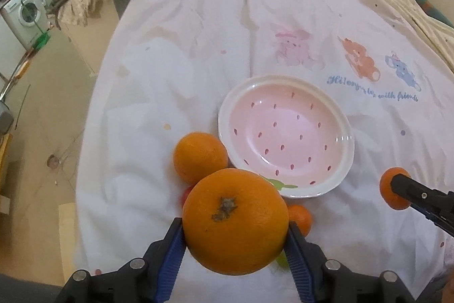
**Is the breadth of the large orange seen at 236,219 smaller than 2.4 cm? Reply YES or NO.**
NO

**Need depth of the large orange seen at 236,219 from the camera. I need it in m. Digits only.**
0.094

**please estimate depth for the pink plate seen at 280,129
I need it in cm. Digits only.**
29.5

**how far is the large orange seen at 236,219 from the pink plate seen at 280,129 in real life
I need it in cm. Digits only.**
22.8

